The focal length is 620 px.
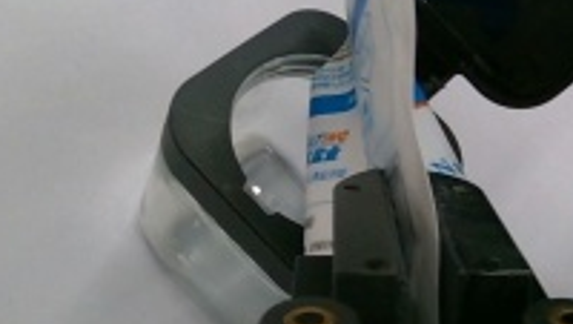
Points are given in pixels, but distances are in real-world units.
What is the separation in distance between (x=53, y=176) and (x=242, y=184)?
10.1 centimetres

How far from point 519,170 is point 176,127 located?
0.665ft

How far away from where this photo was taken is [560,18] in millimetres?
170

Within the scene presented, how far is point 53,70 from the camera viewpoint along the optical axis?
251 mm

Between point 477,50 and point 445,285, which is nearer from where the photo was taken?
point 445,285

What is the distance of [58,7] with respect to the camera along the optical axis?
264 millimetres

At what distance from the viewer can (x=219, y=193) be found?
160mm

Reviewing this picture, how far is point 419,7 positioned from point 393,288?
0.135 metres

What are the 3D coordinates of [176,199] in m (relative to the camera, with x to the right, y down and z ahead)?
(-0.031, 0.011, 0.179)

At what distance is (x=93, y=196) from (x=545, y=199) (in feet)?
0.696

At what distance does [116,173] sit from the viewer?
0.240 m

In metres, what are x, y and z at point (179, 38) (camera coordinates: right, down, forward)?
(-0.045, -0.052, 0.276)

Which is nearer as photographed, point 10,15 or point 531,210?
point 10,15

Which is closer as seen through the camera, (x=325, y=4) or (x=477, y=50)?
(x=477, y=50)

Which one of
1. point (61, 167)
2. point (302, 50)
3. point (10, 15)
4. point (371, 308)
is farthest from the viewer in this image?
point (10, 15)

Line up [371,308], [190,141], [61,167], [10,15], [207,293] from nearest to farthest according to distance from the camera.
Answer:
[371,308] < [190,141] < [207,293] < [61,167] < [10,15]

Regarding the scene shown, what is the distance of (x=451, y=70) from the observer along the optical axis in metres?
0.197

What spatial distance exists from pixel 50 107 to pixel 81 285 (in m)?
0.070

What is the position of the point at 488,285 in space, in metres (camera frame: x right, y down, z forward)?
(0.026, 0.016, 0.077)

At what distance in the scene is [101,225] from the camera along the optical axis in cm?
23.0

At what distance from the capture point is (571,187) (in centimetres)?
31.1

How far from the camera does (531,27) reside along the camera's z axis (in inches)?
6.91

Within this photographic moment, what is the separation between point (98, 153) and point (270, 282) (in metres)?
0.102
